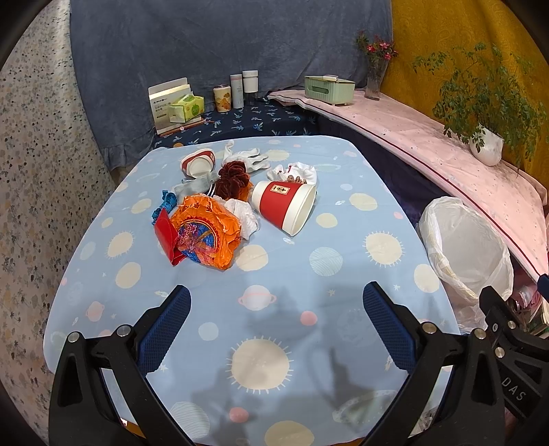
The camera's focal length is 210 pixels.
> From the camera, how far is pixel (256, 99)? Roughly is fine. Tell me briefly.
Estimated at 103 cm.
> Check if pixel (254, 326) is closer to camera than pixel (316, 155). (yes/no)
yes
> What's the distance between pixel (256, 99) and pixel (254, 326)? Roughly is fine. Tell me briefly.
About 115 cm, straight-line.
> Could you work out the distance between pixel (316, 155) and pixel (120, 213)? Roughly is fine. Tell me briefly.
roughly 48 cm
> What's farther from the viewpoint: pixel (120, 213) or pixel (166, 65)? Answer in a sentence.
Pixel (166, 65) is further away.
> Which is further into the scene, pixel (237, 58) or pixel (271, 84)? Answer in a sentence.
My answer is pixel (271, 84).
